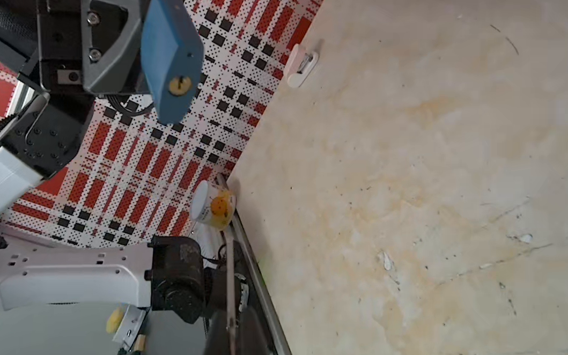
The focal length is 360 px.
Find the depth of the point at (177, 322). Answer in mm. 711
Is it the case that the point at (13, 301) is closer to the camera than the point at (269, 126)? yep
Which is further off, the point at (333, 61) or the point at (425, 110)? point at (333, 61)
